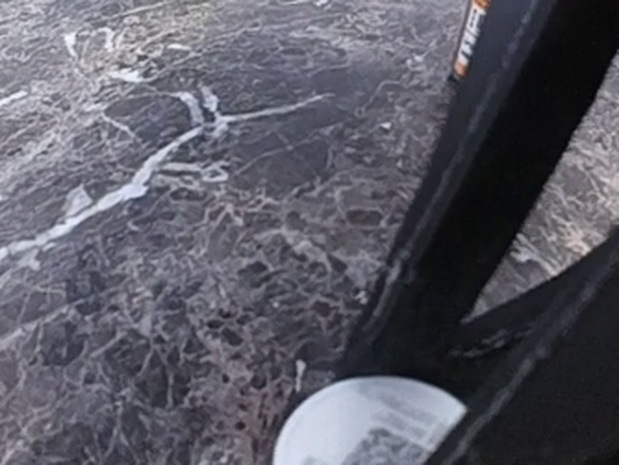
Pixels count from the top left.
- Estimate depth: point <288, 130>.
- Around 21.5 centimetres.
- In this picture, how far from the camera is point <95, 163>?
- Around 19.1 centimetres.
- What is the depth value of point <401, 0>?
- Around 31.9 centimetres.
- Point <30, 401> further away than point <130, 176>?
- No.
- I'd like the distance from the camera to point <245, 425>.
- Around 13.1 centimetres.
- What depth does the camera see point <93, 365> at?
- Around 13.8 centimetres.
